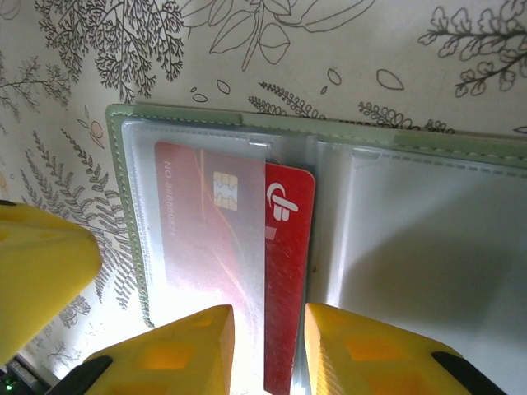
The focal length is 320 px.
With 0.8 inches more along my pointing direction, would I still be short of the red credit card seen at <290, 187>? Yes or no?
No.
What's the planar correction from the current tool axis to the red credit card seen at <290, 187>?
Right: 0.2 inches and up: 1.5 inches.
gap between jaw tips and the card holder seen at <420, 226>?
About 1.9 inches.
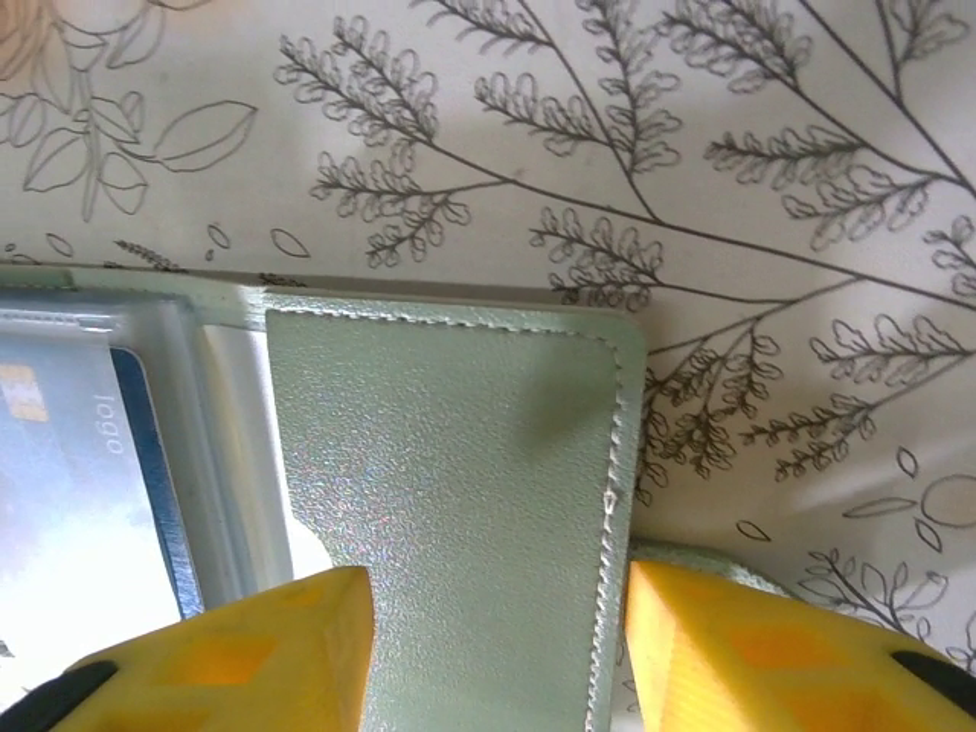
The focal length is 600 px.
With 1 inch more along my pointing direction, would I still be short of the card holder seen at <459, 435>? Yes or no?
No.
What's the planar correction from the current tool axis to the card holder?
Left: 0.2 inches and up: 0.8 inches.
